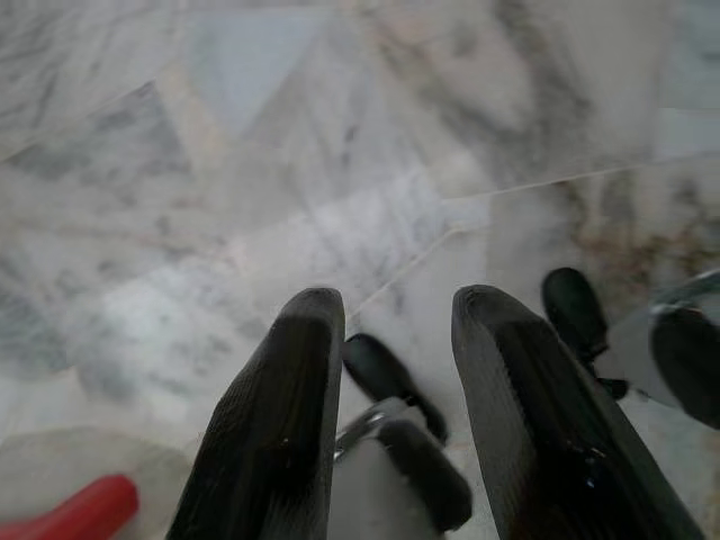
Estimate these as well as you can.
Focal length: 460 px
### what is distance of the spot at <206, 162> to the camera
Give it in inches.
27.6

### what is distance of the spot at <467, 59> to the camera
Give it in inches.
26.5

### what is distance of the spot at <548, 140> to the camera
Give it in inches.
26.1

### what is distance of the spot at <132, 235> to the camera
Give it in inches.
28.0

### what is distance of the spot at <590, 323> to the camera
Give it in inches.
24.8

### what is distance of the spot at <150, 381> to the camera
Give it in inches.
27.8

